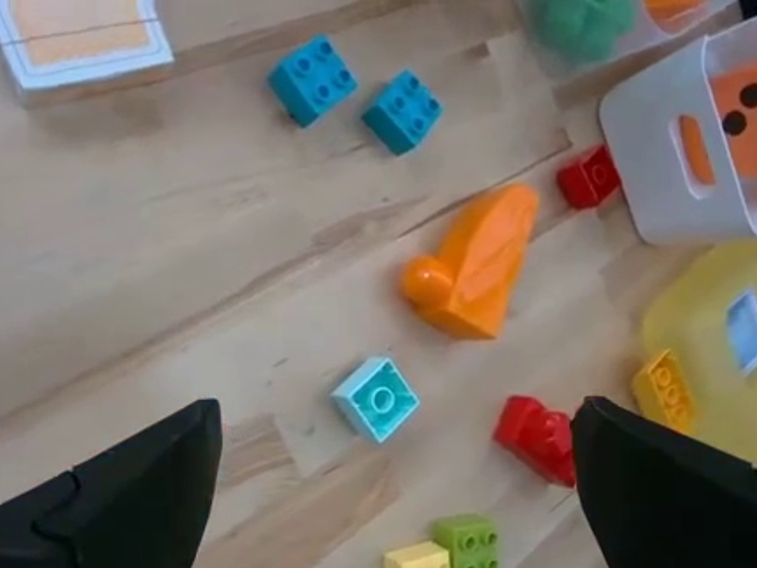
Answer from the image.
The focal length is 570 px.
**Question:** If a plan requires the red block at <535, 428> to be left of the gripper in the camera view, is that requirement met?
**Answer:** No.

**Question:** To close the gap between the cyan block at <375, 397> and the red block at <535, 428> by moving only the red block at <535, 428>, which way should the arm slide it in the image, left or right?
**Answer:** Left.

